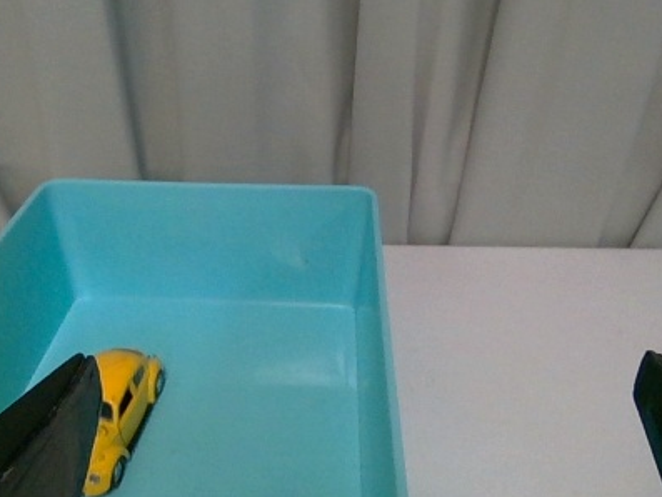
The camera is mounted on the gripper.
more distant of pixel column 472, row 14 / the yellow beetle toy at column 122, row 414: pixel column 472, row 14
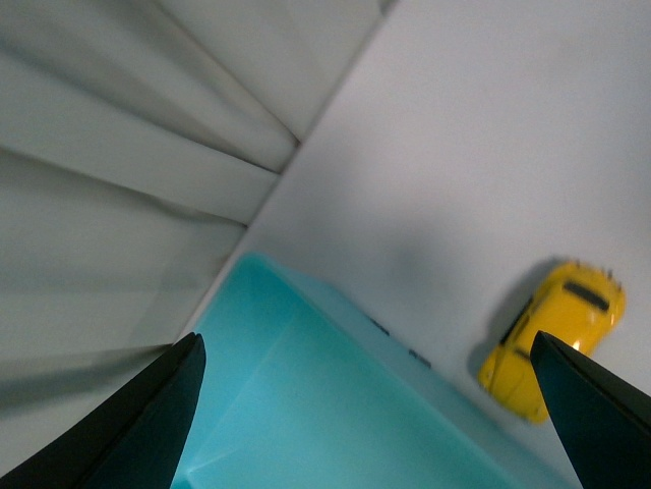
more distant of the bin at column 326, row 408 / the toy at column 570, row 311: bin
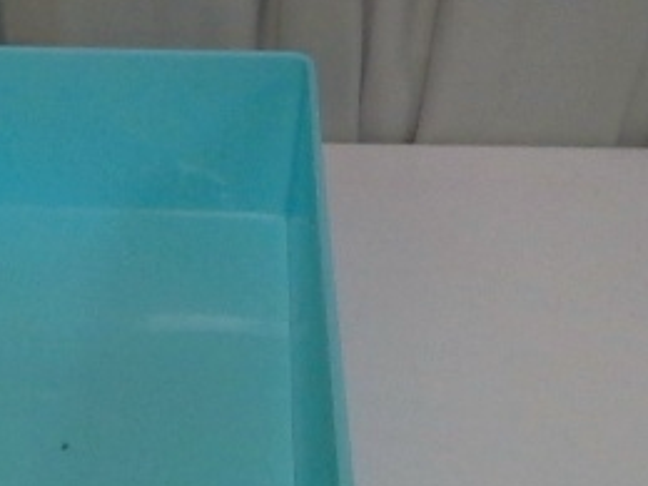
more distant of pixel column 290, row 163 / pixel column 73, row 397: pixel column 290, row 163
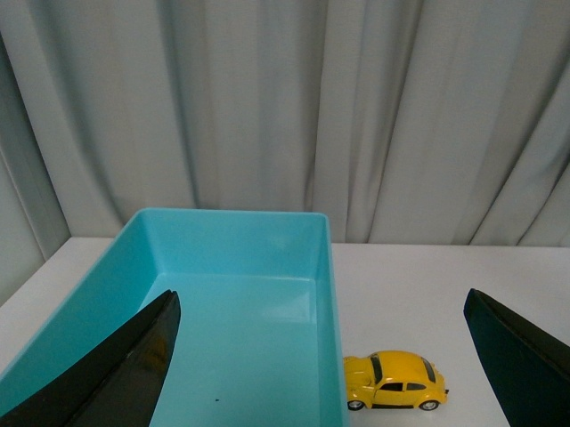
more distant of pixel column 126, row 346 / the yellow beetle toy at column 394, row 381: yellow beetle toy at column 394, row 381
